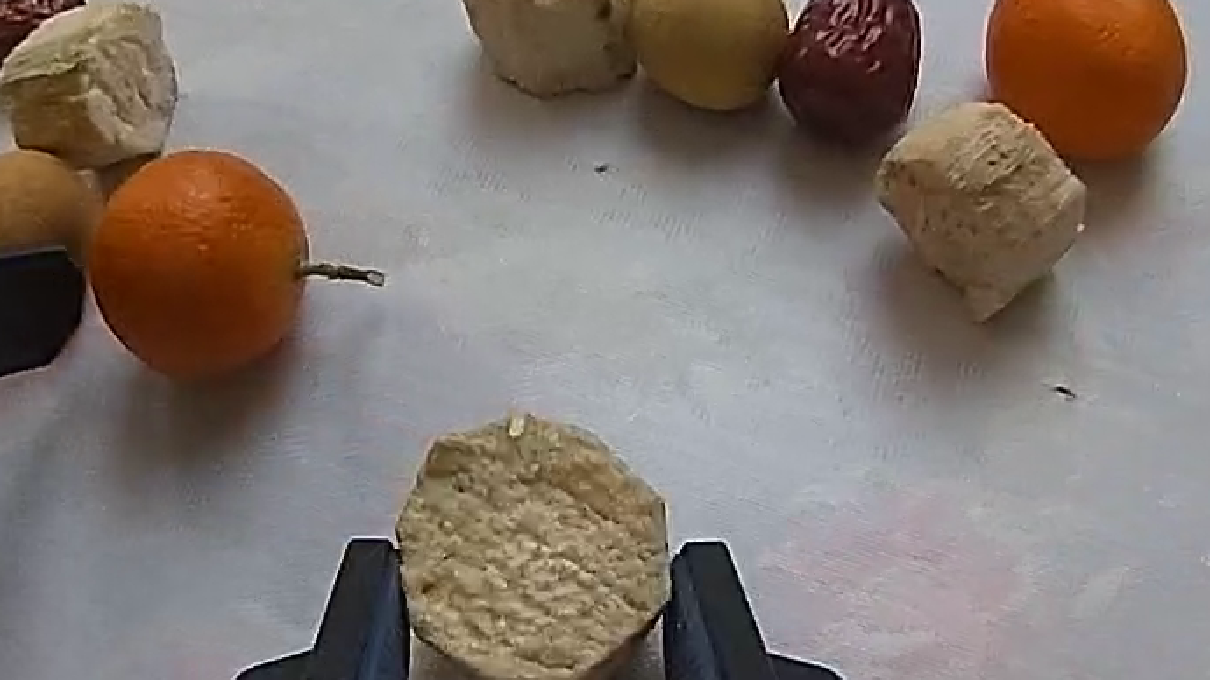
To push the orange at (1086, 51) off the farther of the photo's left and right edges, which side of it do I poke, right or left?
right
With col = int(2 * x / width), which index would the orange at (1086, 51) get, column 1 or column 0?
column 1
